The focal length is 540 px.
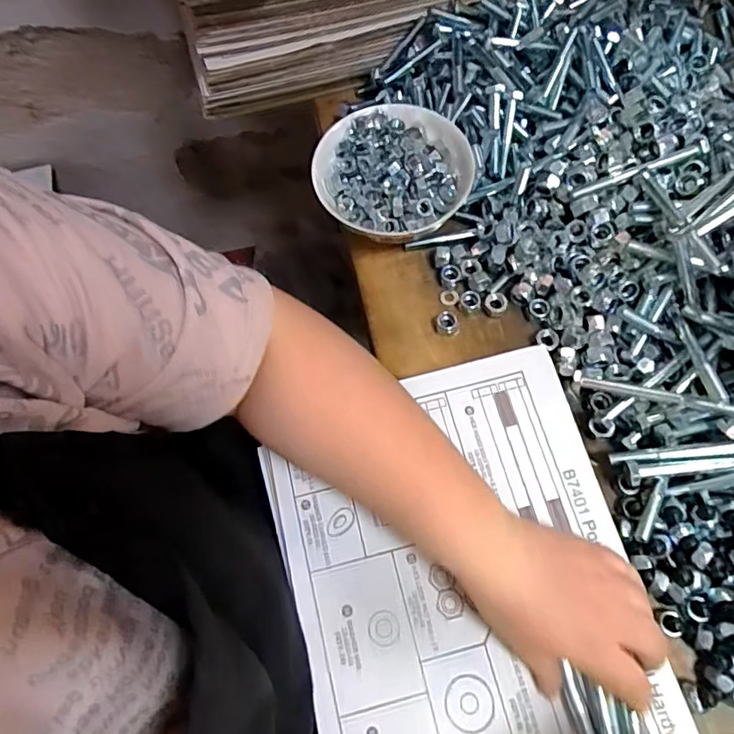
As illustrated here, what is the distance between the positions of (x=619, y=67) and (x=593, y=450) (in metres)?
0.338

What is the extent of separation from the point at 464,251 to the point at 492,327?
2.81 inches

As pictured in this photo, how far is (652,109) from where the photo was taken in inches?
17.78

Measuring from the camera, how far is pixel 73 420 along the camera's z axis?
0.202m

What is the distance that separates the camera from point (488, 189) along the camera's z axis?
0.478 metres

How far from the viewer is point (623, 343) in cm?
42.3

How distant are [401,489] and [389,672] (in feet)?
0.424

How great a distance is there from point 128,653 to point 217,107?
500 mm

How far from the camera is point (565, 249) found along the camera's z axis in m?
0.446

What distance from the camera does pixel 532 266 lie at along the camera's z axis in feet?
1.487

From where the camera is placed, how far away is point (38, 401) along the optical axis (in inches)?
7.37

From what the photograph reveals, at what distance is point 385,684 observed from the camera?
34.4 cm

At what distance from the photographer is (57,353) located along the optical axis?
0.650 feet

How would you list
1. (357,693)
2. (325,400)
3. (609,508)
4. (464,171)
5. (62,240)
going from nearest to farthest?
(62,240)
(325,400)
(357,693)
(609,508)
(464,171)

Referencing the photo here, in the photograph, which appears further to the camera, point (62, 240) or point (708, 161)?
point (708, 161)

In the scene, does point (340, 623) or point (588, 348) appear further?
point (588, 348)

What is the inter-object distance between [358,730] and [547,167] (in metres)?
0.430

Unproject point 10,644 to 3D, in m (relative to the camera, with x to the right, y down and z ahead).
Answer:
(-0.103, 0.080, 0.156)

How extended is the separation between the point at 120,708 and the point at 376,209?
1.203 feet

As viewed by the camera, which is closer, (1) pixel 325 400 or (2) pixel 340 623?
(1) pixel 325 400

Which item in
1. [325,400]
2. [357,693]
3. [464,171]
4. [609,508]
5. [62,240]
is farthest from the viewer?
[464,171]

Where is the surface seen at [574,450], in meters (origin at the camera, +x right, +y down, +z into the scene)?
(0.151, 0.061, 0.395)

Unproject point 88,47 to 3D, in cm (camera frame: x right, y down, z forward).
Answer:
(-36.4, -41.7, 70.8)
